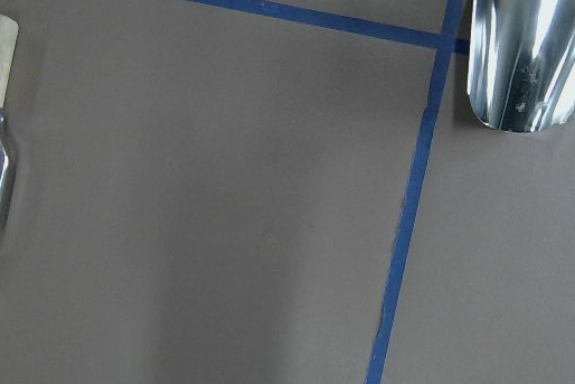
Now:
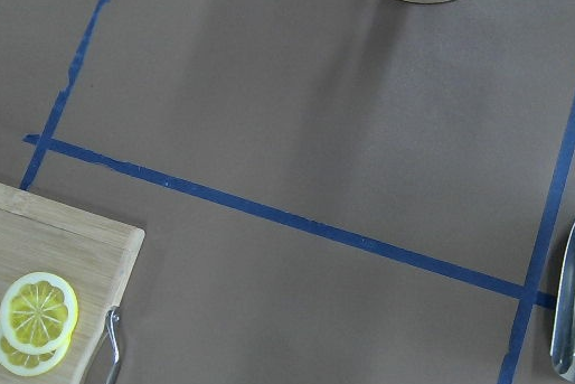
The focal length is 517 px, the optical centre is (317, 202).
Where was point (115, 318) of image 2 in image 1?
out of view
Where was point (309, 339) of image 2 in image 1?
[215, 119]
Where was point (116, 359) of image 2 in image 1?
[7, 163]
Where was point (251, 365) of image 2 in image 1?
[156, 153]
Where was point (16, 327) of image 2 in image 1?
out of view
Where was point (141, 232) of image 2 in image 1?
[12, 22]
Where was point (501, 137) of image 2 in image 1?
out of view
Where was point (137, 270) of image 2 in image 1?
[16, 67]
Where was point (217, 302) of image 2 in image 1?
[110, 92]
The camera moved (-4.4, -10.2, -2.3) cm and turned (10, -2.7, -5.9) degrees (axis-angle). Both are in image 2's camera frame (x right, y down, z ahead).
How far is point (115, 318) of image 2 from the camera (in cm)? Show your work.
Same point in image 1: out of view, so can't triangulate
Estimated depth ≈ 39.1 cm
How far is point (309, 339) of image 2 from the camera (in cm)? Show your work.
Same point in image 1: (215, 119)
Lens distortion: small
With the camera's turn undone = (215, 119) rotated by (-10, 2.7, 5.9) degrees = (246, 202)
Disparity in y = 202 - 339 = -137 px
Pixels from centre = 202 - 202 = 0 px
Depth = (focal length × move down - pixels from centre × move ahead) / disparity = (517 × (-10.2) - 0 × (-2.3)) / (-137) = (-5273.4 - 0) / (-137) = -5273.4 / (-137) = 38.5 cm
